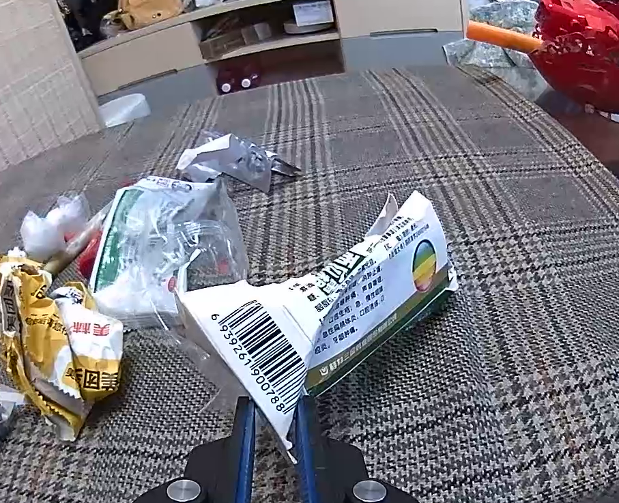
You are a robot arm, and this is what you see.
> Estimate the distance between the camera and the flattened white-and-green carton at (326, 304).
around 14 cm
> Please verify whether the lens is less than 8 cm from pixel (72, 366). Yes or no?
no
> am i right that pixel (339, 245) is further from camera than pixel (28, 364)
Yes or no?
yes
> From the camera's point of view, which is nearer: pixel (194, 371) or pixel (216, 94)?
pixel (194, 371)
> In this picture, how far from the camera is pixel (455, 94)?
around 43 cm
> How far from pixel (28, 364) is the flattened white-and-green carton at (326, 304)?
around 14 cm
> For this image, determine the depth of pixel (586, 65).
around 35 cm
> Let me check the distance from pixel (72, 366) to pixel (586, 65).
around 51 cm
